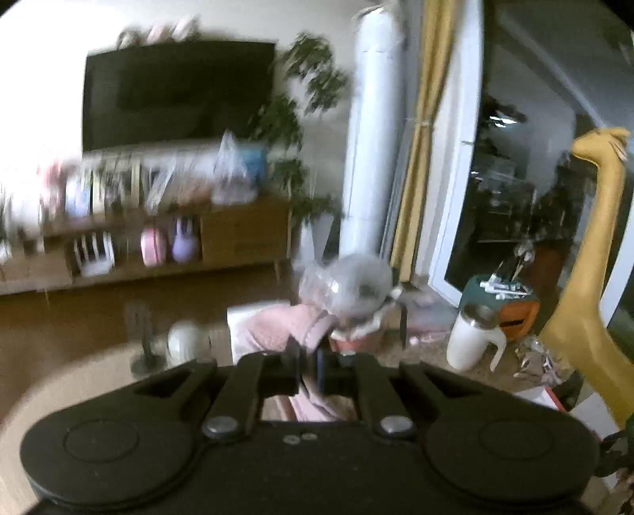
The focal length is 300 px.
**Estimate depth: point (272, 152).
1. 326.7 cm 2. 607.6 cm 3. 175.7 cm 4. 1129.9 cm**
3

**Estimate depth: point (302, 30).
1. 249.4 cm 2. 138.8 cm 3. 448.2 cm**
2

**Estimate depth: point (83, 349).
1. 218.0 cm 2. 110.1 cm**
2

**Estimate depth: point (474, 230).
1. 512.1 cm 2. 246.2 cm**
2

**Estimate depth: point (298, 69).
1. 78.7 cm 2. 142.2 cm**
2

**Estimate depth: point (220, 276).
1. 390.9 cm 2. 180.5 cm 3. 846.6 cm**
2

